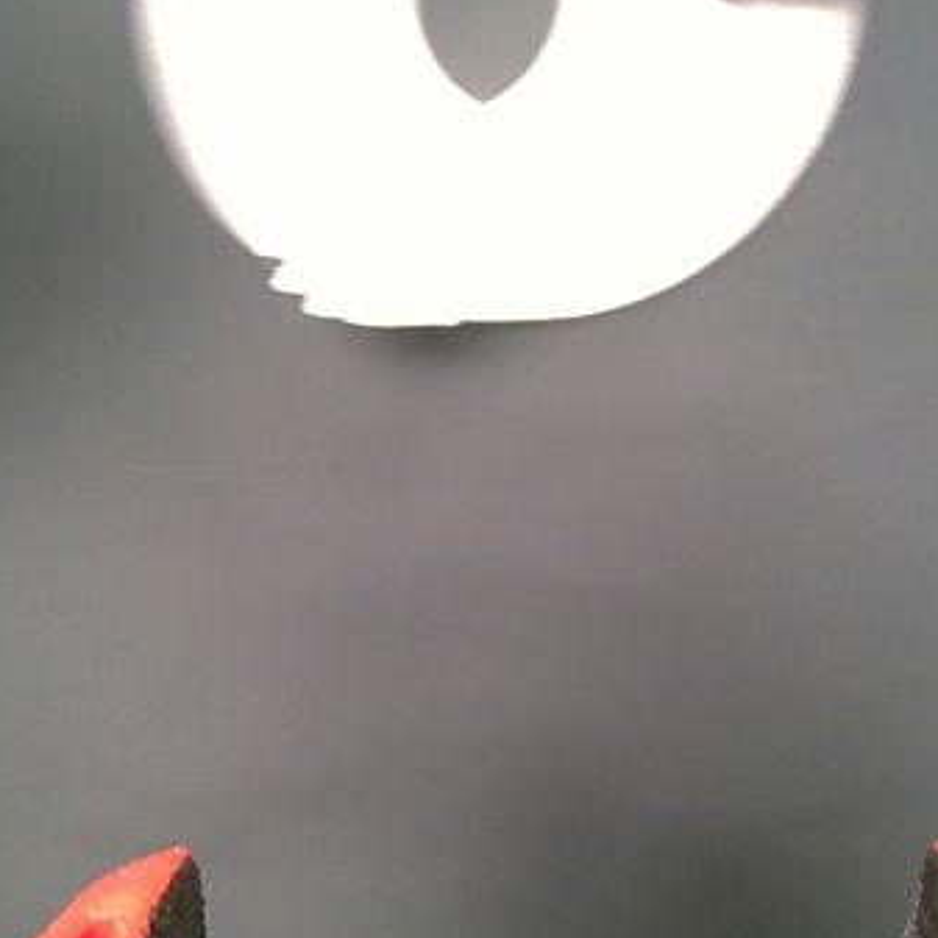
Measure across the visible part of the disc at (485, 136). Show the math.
Physical size ≈ 14.6 cm
Endpoints: (165, 136), (825, 136)
Size in pixels = 825 - 165 = 660 px
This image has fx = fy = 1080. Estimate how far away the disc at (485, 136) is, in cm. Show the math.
Distance from the camera = focal length × physical size / size in pixels = 1080 × 14.6 / 660 = 23.9 cm
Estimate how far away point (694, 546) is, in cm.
24.6
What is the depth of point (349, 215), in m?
0.239
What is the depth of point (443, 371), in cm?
24.5
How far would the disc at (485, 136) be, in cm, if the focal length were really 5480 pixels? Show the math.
Distance from the camera = focal length × physical size / size in pixels = 5480 × 14.6 / 660 = 121.2 cm
